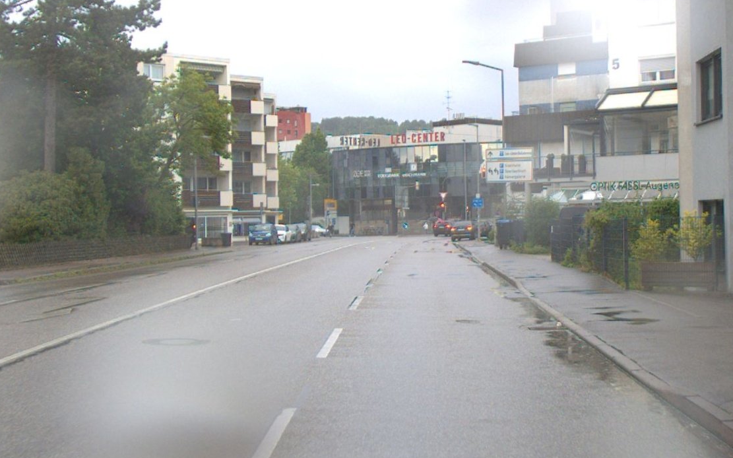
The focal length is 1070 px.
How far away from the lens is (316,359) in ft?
37.5

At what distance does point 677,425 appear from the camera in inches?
304

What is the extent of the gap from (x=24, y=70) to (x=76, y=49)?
221cm

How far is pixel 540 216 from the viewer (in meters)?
45.1

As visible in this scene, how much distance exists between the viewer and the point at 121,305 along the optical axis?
1810 centimetres

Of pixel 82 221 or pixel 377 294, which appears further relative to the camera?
pixel 82 221

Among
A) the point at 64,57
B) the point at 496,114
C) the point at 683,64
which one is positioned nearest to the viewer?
the point at 683,64

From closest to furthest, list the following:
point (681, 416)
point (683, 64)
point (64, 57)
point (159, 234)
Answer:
point (681, 416)
point (683, 64)
point (64, 57)
point (159, 234)

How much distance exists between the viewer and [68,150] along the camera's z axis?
44657mm

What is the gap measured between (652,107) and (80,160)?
89.2ft

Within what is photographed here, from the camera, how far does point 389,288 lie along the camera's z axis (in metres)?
22.4

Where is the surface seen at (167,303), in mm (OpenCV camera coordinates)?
(-3317, 1197, 18022)

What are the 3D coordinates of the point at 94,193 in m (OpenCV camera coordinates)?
(-10.84, -1.35, 42.99)

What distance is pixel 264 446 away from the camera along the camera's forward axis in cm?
717

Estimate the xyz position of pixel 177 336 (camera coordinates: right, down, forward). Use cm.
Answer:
(-234, 127, 1342)

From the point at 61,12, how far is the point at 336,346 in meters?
30.2

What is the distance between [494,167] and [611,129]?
6.93 metres

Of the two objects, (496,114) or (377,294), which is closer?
(377,294)

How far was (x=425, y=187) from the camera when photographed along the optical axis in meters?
50.5

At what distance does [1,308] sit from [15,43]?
24983 mm

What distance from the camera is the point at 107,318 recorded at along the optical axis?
1586cm

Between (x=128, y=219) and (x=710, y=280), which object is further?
(x=128, y=219)

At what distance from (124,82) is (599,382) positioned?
35.9m
